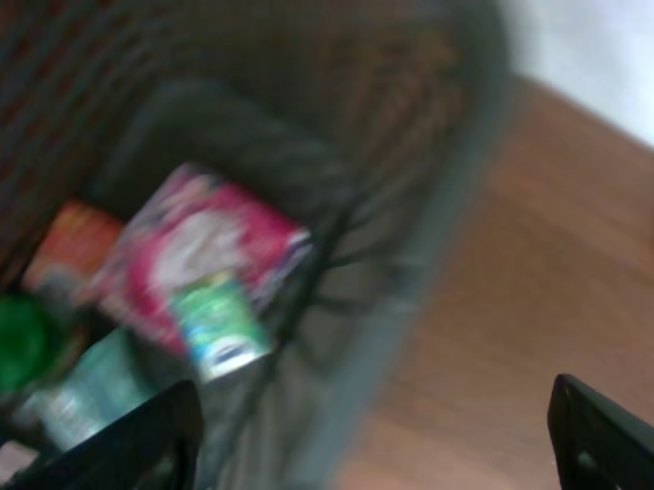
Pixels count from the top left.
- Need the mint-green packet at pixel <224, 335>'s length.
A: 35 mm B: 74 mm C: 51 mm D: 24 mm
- B
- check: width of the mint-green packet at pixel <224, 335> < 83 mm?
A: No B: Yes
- B
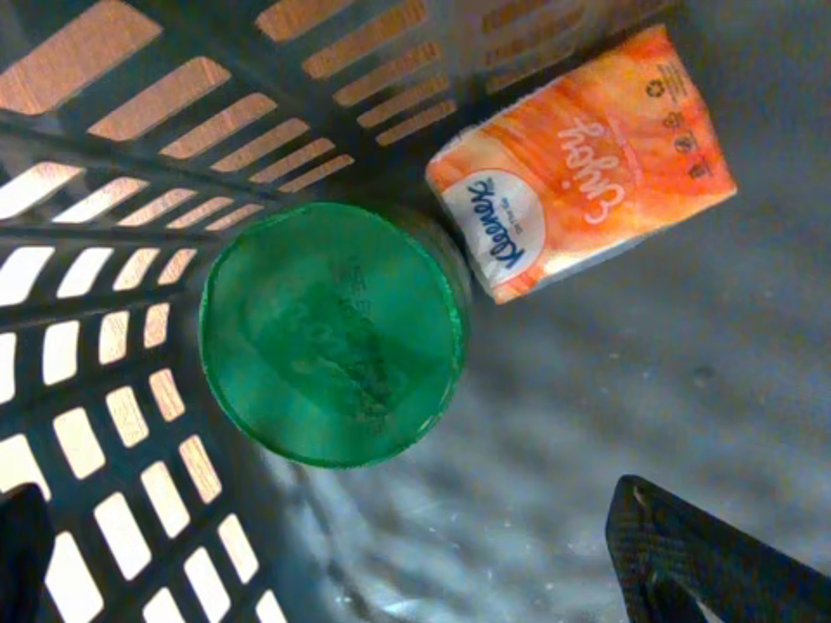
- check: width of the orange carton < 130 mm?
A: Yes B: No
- A
